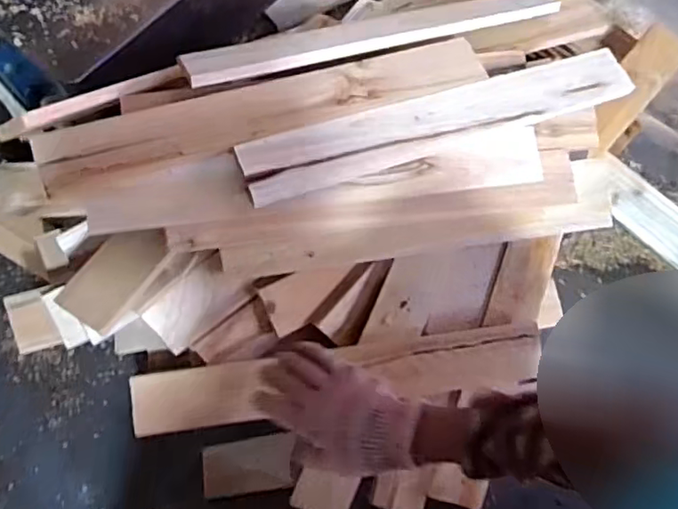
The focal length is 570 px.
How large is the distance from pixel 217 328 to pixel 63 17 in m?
0.399

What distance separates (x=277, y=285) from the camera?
2.232 feet

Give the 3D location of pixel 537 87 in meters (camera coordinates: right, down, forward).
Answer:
(0.240, -0.202, 0.688)

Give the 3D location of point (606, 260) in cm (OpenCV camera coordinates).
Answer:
(39.0, 0.8, 83.1)

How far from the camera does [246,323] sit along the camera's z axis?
678mm

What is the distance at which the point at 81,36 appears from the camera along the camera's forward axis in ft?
2.126

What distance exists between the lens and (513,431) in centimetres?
47.1

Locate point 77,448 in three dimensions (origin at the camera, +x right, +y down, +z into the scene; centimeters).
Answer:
(-33.7, 25.1, 73.6)

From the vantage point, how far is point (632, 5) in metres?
0.997

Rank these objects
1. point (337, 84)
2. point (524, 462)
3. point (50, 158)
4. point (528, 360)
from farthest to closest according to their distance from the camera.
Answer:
point (528, 360)
point (337, 84)
point (50, 158)
point (524, 462)

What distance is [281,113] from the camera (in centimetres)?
61.6

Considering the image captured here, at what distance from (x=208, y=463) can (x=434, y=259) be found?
1.248 feet

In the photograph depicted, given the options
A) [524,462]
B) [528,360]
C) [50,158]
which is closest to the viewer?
[524,462]

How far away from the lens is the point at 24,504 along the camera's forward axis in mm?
712

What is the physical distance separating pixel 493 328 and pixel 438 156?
0.226 m

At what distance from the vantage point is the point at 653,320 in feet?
2.626

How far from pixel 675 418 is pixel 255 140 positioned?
677 mm

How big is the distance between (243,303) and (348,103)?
0.259 m

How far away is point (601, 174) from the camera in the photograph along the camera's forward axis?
2.344 ft

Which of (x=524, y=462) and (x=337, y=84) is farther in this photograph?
(x=337, y=84)

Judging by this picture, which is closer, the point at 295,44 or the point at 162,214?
the point at 162,214

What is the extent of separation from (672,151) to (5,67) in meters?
0.953
